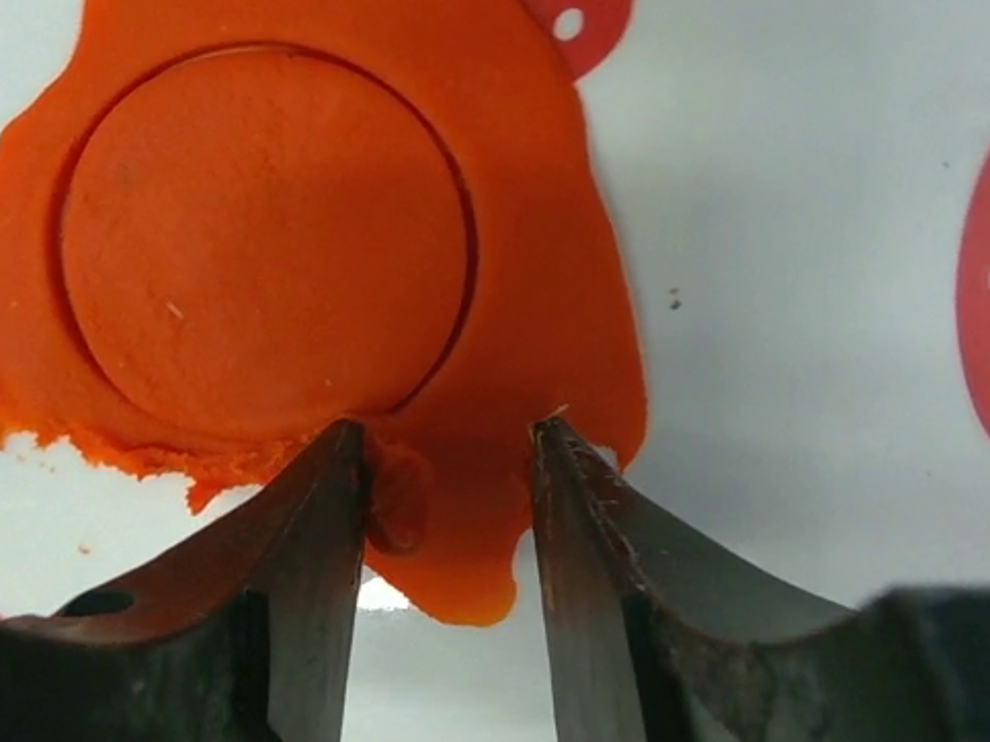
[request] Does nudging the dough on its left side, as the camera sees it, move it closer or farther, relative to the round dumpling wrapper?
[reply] farther
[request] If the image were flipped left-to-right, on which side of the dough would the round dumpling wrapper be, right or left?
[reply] right
